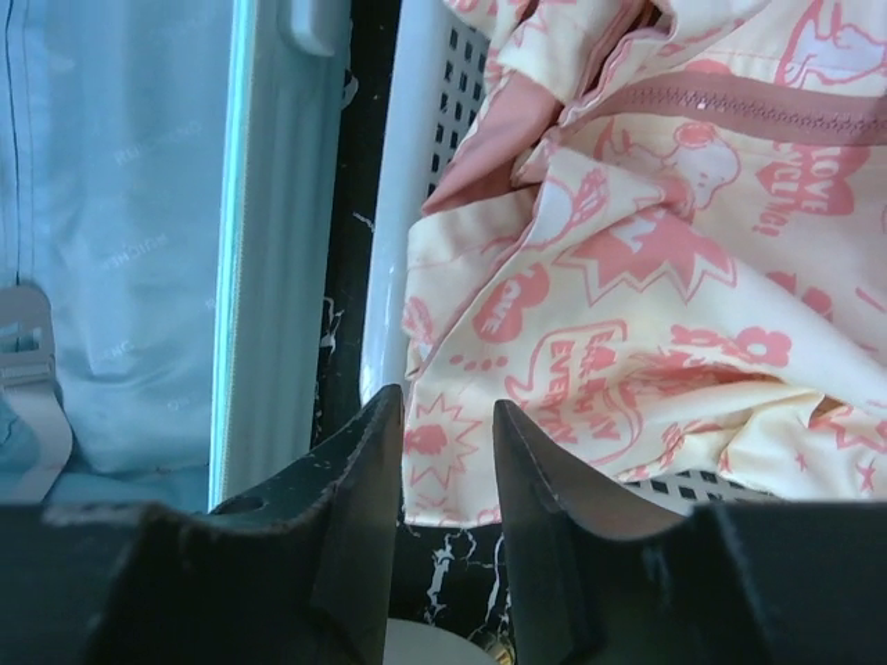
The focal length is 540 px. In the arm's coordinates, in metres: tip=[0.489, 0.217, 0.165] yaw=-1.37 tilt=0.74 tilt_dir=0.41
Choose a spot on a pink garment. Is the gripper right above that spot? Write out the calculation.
Pink garment: at (667, 283)
Going straight down, the gripper lands at: (456, 390)
Offset right in the picture ≈ 0.062 m
Offset up in the picture ≈ 0.033 m
Picture right, in the arm's axes = (cos(yaw), sin(yaw)) = (cos(-1.37), sin(-1.37)) = (0.199, -0.980)
Picture up, in the arm's axes = (-sin(yaw), cos(yaw)) = (0.980, 0.199)
Move = offset right * picture right + offset up * picture up = 0.062 * (0.199, -0.980) + 0.033 * (0.980, 0.199) = (0.045, -0.054) m
Target = tip + move = (0.489, 0.217) + (0.045, -0.054) = (0.534, 0.163) m
Distance to move = sqrt(0.045^2 + (-0.054)^2) = 0.070 m
Lined up (within 0.02 m)? 0.070 >= 0.02, so no
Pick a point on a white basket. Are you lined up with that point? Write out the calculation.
White basket: at (438, 54)
Going straight down, the gripper lands at: (456, 390)
Offset right in the picture ≈ -0.008 m
Offset up in the picture ≈ 0.106 m
Picture right, in the arm's axes = (cos(yaw), sin(yaw)) = (cos(-1.37), sin(-1.37)) = (0.199, -0.980)
Picture up, in the arm's axes = (-sin(yaw), cos(yaw)) = (0.980, 0.199)
Move = offset right * picture right + offset up * picture up = -0.008 * (0.199, -0.980) + 0.106 * (0.980, 0.199) = (0.102, 0.029) m
Target = tip + move = (0.489, 0.217) + (0.102, 0.029) = (0.591, 0.246) m
Distance to move = sqrt(0.102^2 + 0.029^2) = 0.106 m
Lined up (within 0.02 m)? 0.106 >= 0.02, so no
